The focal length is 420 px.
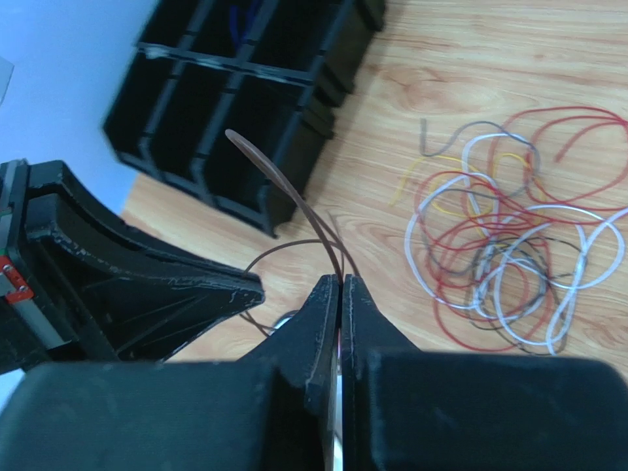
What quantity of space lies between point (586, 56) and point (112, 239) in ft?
1.46

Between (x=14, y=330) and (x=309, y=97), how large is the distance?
14.71 inches

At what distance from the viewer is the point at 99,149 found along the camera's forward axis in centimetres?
72.3

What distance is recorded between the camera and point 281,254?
0.53m

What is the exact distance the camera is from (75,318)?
6.88 inches

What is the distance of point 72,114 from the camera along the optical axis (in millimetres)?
676

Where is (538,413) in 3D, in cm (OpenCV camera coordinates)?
(1.6, 1.3, 3.0)

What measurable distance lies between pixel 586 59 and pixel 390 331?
0.44m

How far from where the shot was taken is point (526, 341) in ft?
1.21

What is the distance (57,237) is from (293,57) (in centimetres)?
48.6

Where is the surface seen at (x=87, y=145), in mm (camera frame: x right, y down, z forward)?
(-368, -147, 706)

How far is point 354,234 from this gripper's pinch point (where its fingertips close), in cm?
33.9

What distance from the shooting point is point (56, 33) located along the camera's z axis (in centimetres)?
62.8

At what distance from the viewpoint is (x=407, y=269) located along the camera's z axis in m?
0.44

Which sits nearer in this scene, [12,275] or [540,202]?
[12,275]

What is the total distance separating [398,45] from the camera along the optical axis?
1.676 ft

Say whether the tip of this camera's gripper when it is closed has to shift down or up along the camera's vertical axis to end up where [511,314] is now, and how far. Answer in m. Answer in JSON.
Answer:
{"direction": "down", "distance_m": 0.057}

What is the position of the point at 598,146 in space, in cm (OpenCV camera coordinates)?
(26.3, -8.3, 37.1)

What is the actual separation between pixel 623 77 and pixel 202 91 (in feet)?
1.72

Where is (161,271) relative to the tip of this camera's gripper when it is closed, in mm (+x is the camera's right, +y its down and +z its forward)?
(-78, 0, 49)

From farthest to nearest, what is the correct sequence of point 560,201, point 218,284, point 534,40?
point 534,40
point 560,201
point 218,284

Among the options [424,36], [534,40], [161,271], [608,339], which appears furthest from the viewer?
[424,36]

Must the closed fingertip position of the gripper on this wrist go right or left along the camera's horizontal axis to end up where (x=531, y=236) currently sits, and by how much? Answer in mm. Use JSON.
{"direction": "right", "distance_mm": 198}

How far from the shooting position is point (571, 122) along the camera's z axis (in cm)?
38.8

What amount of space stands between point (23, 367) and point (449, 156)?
0.40 meters

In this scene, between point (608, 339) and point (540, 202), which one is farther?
point (540, 202)
